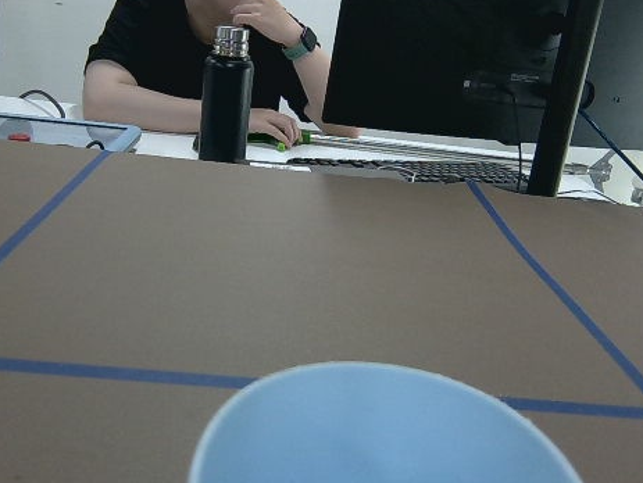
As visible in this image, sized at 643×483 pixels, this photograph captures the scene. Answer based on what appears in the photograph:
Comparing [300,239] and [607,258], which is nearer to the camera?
[300,239]

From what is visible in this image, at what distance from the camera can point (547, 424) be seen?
1.092ft

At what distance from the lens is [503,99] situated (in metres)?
0.829

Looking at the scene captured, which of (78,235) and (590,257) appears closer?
(78,235)

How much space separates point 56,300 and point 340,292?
18.0cm

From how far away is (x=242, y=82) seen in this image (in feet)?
2.917

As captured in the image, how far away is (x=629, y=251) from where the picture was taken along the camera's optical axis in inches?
23.25

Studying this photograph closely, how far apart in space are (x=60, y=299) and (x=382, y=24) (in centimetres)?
53.0

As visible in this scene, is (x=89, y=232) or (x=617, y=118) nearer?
(x=89, y=232)

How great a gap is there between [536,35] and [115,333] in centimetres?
66.6

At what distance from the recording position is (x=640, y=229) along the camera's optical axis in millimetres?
657

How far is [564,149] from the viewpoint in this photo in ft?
2.546

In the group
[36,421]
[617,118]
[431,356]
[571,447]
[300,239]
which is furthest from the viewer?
[617,118]

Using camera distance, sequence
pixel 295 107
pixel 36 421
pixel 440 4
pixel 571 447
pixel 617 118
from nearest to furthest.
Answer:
pixel 36 421 → pixel 571 447 → pixel 440 4 → pixel 617 118 → pixel 295 107

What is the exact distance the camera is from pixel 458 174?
1.110m

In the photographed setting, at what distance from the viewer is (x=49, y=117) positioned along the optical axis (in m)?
1.044

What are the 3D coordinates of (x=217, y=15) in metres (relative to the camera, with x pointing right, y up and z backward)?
(-0.195, 0.423, -1.174)

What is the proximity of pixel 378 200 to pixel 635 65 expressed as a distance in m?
0.474

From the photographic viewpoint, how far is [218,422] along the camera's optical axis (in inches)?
7.88

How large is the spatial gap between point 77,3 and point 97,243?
2.232 meters

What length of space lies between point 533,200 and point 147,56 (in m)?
0.835

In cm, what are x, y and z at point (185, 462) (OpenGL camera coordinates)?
(-5.7, -9.3, -27.4)

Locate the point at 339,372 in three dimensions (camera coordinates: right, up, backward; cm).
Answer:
(0.6, -4.6, -22.7)
